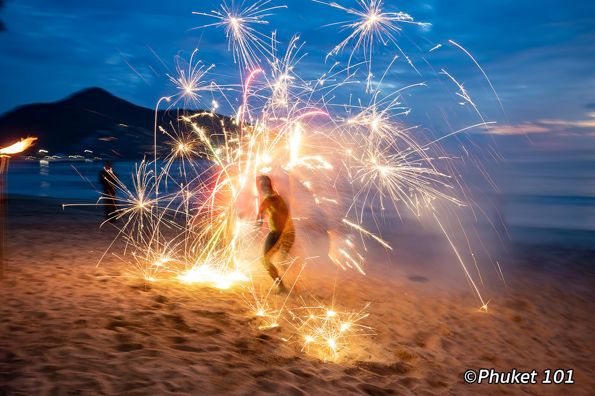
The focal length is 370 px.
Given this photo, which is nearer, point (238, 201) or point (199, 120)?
point (238, 201)

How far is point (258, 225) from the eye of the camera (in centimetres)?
639

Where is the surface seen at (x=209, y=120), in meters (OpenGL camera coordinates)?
(-8.50, 7.55, -36.12)

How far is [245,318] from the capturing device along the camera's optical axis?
474 cm

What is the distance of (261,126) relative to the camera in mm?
7539

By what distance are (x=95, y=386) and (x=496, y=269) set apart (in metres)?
8.99

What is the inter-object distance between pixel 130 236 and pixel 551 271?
10.6 metres

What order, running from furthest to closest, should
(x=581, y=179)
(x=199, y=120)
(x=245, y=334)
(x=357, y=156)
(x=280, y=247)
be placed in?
1. (x=581, y=179)
2. (x=199, y=120)
3. (x=357, y=156)
4. (x=280, y=247)
5. (x=245, y=334)

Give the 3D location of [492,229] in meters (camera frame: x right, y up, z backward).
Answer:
(7.67, -1.24, -14.66)

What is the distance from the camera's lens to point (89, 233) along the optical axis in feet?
30.2

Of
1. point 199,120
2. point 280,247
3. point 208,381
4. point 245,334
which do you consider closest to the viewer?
point 208,381

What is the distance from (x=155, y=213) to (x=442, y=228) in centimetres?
1155

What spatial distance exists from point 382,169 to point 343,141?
96 centimetres

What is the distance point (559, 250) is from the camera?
38.1ft

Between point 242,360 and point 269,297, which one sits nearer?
point 242,360

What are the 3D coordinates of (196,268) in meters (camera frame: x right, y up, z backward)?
(-1.85, -1.30, -6.87)

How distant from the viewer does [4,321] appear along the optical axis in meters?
3.66

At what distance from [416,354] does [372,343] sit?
1.75 feet

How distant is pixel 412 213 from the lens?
18844mm

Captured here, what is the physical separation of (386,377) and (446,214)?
694 inches

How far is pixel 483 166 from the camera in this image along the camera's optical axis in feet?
147

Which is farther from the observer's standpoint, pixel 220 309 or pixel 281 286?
pixel 281 286

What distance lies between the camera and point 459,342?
198 inches
